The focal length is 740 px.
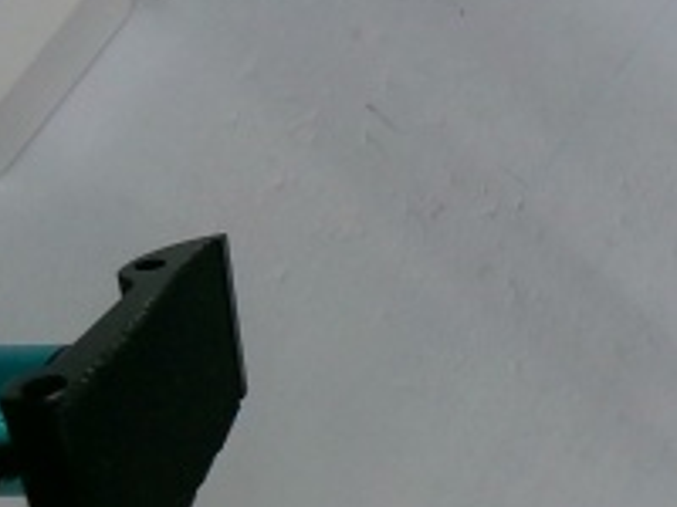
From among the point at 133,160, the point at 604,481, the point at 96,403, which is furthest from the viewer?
the point at 133,160

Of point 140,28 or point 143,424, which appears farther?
point 140,28

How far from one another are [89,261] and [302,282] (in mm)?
76

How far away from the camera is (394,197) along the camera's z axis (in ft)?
0.89

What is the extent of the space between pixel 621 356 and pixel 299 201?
0.431ft

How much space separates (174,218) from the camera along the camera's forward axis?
0.28 m

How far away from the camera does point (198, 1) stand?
278mm

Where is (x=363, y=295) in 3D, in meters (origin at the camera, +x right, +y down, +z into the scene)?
(0.010, 0.015, 0.270)

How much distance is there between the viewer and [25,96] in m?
0.26

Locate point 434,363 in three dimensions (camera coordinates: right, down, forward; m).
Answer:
(0.036, 0.040, 0.266)

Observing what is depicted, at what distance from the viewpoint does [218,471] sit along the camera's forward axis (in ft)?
0.90

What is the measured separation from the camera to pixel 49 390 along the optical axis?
0.07 meters

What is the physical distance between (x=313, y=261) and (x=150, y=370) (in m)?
0.19

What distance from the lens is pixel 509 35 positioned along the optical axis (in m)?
0.27

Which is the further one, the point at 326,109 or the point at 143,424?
the point at 326,109

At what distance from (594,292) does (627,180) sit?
0.04 meters

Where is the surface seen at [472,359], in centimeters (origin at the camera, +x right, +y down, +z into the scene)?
(4.9, 3.9, 26.5)

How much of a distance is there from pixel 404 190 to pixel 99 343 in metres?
0.20

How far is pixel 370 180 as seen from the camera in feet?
0.89

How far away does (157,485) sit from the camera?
0.08 meters

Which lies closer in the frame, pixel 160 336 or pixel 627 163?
pixel 160 336

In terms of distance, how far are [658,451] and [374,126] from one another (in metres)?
0.16

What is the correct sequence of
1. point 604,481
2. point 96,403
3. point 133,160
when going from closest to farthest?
point 96,403
point 604,481
point 133,160
